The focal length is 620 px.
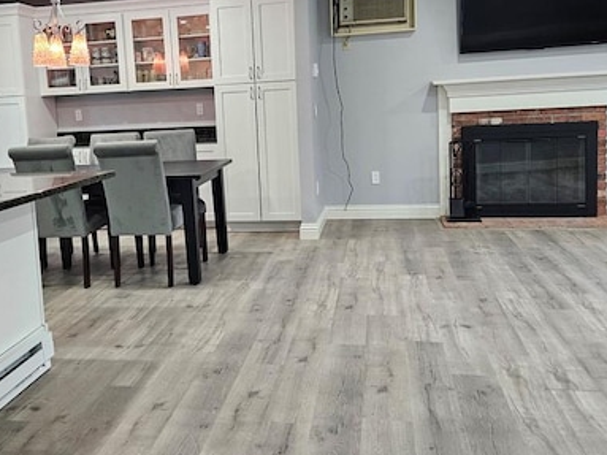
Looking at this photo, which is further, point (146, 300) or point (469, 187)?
point (469, 187)

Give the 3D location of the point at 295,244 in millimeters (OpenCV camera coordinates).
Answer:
(-74, 137, 5167)

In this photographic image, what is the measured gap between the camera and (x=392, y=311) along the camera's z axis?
11.5 feet

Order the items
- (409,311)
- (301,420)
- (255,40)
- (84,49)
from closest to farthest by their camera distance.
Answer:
1. (301,420)
2. (409,311)
3. (84,49)
4. (255,40)

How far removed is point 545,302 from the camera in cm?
361

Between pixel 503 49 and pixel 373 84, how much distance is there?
3.78 feet

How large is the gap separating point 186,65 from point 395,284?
3180 mm

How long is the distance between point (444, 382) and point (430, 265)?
1.81m

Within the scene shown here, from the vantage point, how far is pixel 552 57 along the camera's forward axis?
223 inches

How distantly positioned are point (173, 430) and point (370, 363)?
95 centimetres

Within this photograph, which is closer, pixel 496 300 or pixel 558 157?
pixel 496 300

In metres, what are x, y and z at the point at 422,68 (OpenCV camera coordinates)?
(1.08, -1.46, 5.79)

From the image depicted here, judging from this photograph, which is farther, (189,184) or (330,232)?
(330,232)

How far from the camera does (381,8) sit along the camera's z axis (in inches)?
222

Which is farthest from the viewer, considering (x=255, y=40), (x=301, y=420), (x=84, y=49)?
(x=255, y=40)

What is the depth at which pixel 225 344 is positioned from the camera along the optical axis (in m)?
3.07

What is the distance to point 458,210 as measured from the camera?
5.78m

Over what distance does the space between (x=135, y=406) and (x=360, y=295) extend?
169cm

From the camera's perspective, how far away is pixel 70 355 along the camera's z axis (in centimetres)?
295

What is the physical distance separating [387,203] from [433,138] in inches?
29.2

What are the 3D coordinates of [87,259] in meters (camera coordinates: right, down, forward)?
(-1.43, 0.21, 4.02)

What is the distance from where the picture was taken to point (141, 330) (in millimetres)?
3278

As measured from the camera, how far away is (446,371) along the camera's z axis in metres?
2.76
